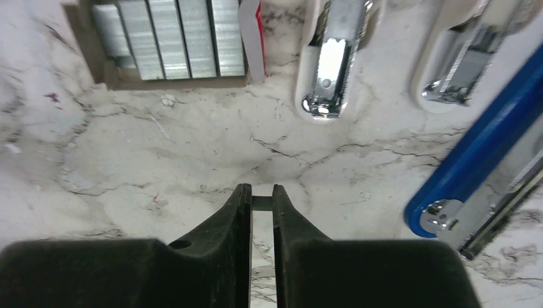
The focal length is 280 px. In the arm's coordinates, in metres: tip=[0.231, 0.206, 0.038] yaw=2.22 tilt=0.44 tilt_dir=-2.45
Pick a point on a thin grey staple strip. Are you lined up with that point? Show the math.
Thin grey staple strip: pixel (261, 202)
Where the gripper would land: (265, 172)
Gap right in the image ≈ -0.001 m
Gap up in the image ≈ -0.012 m
Image right, in the arm's axes = (cos(yaw), sin(yaw)) = (cos(2.22), sin(2.22)) = (-0.605, 0.797)
Image up, in the arm's axes = (-sin(yaw), cos(yaw)) = (-0.797, -0.605)
Move = gap right × image right + gap up × image up = -0.001 × (-0.605, 0.797) + (-0.012) × (-0.797, -0.605) = (0.010, 0.006) m
New position = tip + move = (0.231, 0.206) + (0.010, 0.006) = (0.241, 0.212) m
Distance to move = √(0.010² + 0.006²) = 0.012 m
Lined up (within 0.02 m)? 0.012 < 0.02, so yes
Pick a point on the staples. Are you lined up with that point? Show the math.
Staples: pixel (166, 38)
Where the gripper would land: (265, 172)
Gap right in the image ≈ -0.043 m
Gap up in the image ≈ 0.075 m
Image right, in the arm's axes = (cos(yaw), sin(yaw)) = (cos(2.22), sin(2.22)) = (-0.605, 0.797)
Image up, in the arm's axes = (-sin(yaw), cos(yaw)) = (-0.797, -0.605)
Move = gap right × image right + gap up × image up = -0.043 × (-0.605, 0.797) + 0.075 × (-0.797, -0.605) = (-0.034, -0.080) m
New position = tip + move = (0.231, 0.206) + (-0.034, -0.080) = (0.197, 0.126) m
Distance to move = √((-0.034)² + (-0.080)²) = 0.087 m
Lined up (within 0.02 m)? 0.087 ≥ 0.02, so no
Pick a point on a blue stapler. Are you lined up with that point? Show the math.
Blue stapler: pixel (486, 142)
Where the gripper would land: (265, 172)
Gap right in the image ≈ 0.121 m
Gap up in the image ≈ 0.022 m
Image right, in the arm's axes = (cos(yaw), sin(yaw)) = (cos(2.22), sin(2.22)) = (-0.605, 0.797)
Image up, in the arm's axes = (-sin(yaw), cos(yaw)) = (-0.797, -0.605)
Move = gap right × image right + gap up × image up = 0.121 × (-0.605, 0.797) + 0.022 × (-0.797, -0.605) = (-0.091, 0.083) m
New position = tip + move = (0.231, 0.206) + (-0.091, 0.083) = (0.140, 0.289) m
Distance to move = √((-0.091)² + 0.083²) = 0.123 m
Lined up (within 0.02 m)? 0.123 ≥ 0.02, so no
